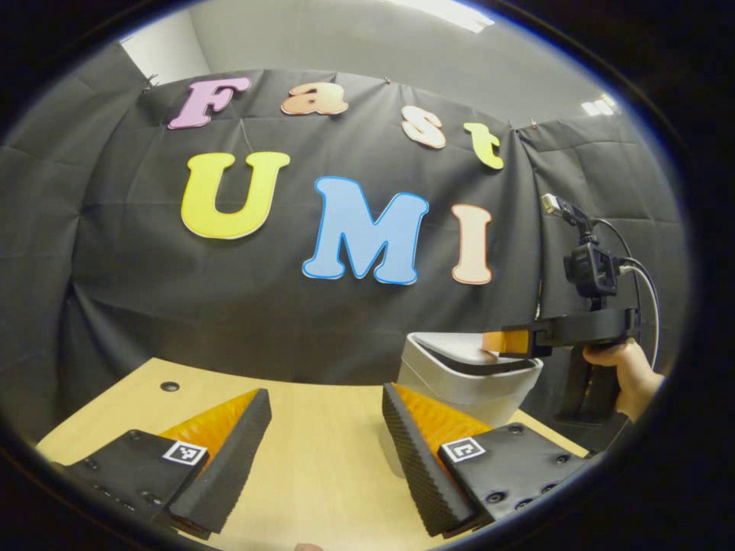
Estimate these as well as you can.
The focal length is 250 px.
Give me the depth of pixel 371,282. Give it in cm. 72.7
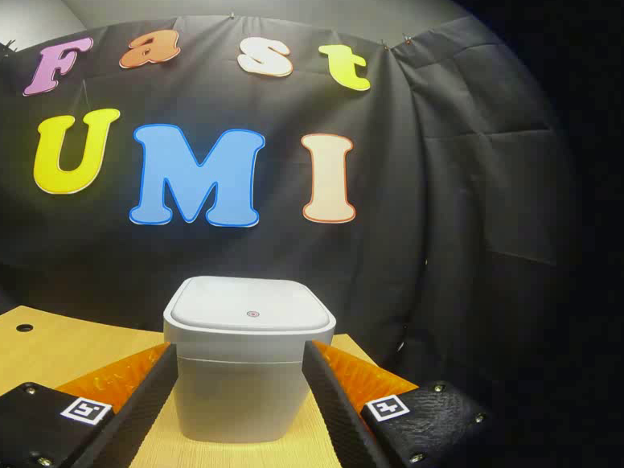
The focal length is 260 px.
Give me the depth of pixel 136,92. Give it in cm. 49.5
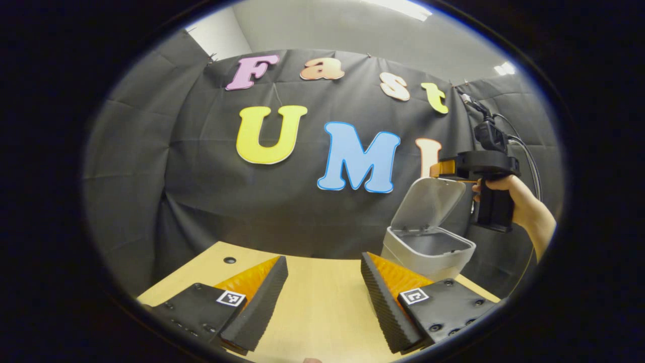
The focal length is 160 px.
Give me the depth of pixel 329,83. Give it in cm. 64.8
